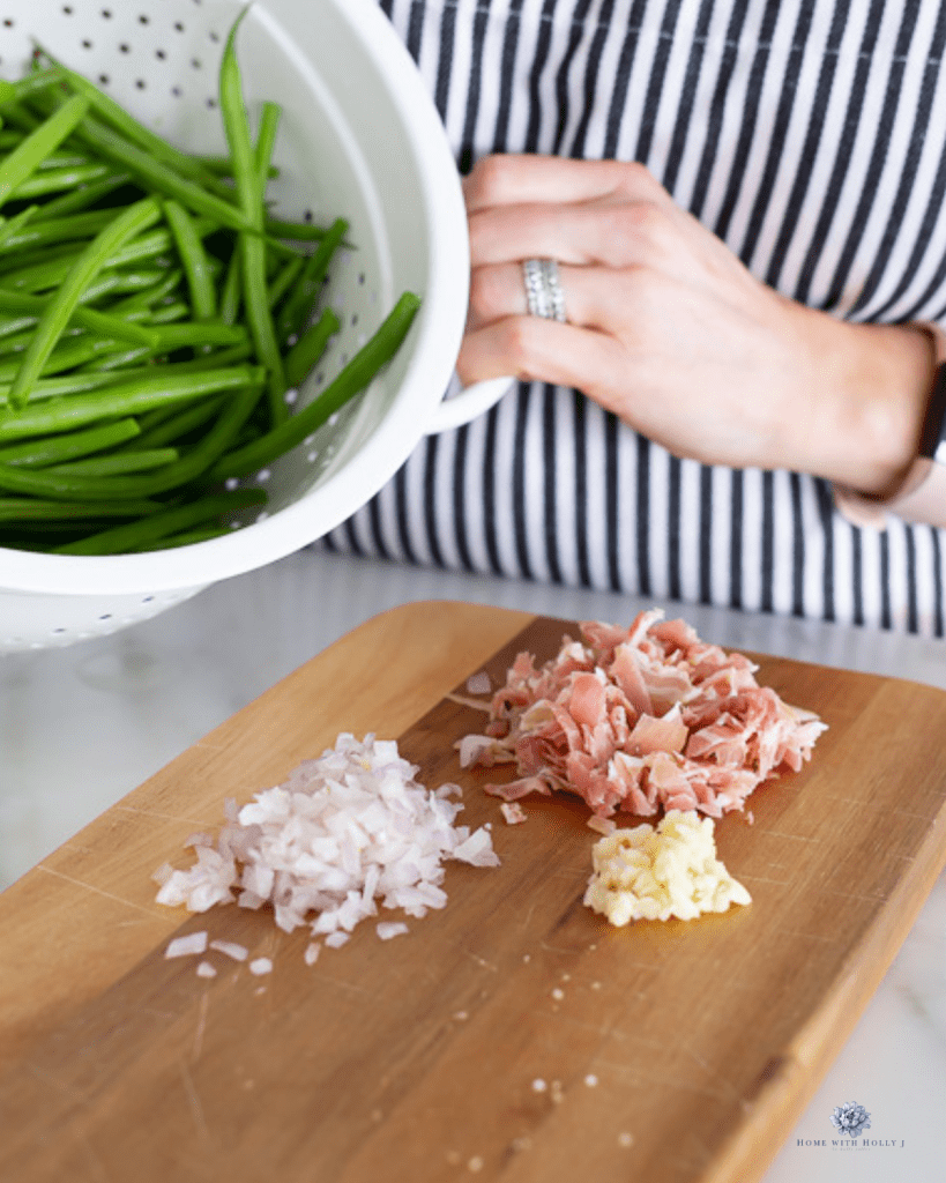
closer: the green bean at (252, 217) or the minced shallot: The minced shallot
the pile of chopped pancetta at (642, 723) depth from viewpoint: 56.7 centimeters
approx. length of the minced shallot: 8.4 centimeters
